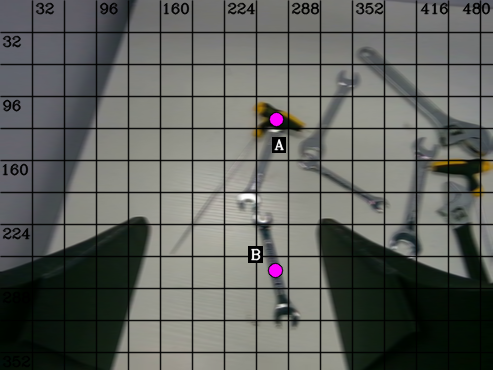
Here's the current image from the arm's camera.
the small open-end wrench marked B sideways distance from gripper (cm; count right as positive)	4.6
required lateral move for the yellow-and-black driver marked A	right
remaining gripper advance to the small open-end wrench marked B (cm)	8.1
